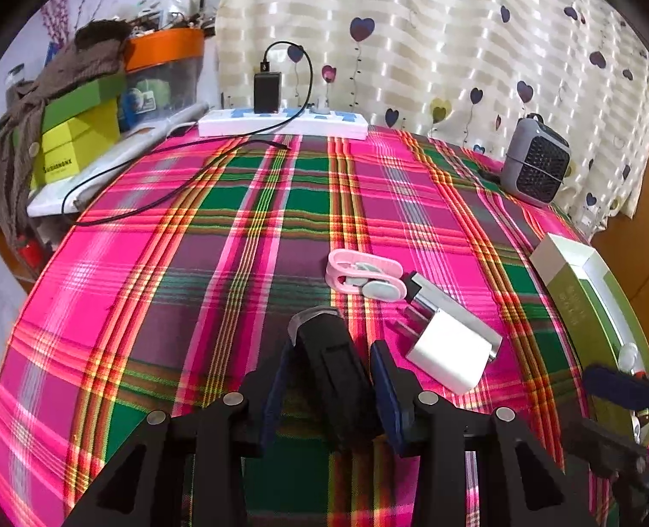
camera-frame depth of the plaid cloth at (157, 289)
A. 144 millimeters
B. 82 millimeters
A
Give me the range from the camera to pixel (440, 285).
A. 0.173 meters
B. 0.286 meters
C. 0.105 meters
A
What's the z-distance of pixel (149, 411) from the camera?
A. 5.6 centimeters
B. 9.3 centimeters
B
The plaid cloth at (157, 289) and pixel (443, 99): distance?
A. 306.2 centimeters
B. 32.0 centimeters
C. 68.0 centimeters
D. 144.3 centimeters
C
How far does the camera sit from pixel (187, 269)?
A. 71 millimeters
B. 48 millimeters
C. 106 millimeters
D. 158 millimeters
D
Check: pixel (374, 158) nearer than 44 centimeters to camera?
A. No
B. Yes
B
